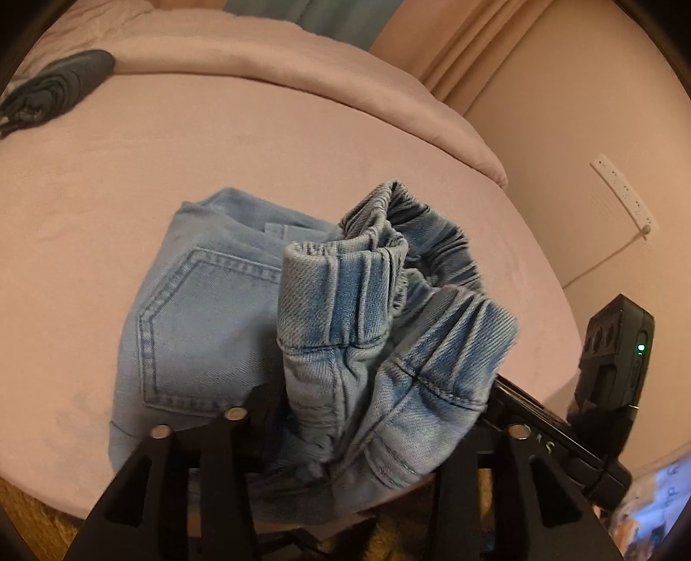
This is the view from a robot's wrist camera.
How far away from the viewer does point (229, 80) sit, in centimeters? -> 36.8 centimeters
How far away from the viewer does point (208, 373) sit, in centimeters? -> 11.6 centimeters
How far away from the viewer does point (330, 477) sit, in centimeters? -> 8.6 centimeters
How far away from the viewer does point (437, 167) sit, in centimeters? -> 52.1 centimeters
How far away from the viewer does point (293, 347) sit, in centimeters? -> 7.4 centimeters
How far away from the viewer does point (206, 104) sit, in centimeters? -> 28.9 centimeters
